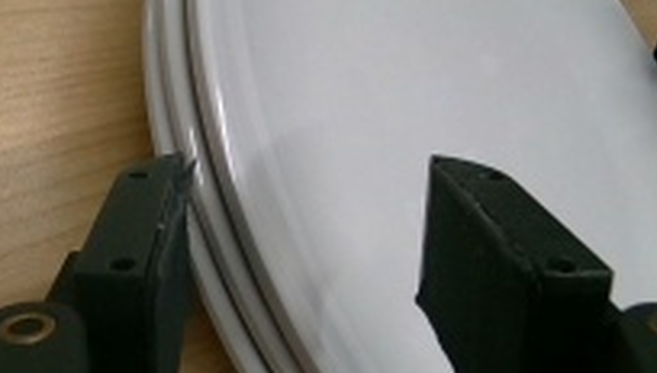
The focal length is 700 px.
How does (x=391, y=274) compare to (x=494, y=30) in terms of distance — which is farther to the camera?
(x=494, y=30)

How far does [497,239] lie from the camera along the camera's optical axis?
8.0 cm

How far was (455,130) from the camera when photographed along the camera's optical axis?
19.0 centimetres

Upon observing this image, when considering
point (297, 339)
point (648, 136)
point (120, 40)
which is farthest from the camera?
point (648, 136)

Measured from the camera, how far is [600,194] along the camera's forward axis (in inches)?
8.91

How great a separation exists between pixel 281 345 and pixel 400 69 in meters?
0.095

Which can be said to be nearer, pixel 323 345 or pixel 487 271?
pixel 487 271

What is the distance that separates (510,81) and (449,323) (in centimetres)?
13.8

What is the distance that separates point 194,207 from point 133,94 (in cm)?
4.7

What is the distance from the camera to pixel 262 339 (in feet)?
0.340

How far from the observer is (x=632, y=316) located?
72mm

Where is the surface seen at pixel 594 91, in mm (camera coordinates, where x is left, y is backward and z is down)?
(-86, -239, -31)

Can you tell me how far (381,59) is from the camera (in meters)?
0.176

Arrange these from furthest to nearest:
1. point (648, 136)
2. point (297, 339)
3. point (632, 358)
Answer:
point (648, 136) > point (297, 339) > point (632, 358)

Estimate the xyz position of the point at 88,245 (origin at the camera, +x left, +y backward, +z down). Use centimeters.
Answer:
(2.5, -7.2, 0.6)

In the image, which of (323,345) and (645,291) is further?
(645,291)

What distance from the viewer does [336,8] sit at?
0.168 metres

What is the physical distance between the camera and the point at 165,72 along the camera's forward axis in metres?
0.101

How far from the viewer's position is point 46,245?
0.111 m

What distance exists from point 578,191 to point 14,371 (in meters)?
0.191

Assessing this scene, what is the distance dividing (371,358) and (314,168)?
1.50 inches

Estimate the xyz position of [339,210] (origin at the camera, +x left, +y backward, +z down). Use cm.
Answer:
(-0.2, -13.9, 0.5)

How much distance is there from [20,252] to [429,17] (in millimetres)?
131
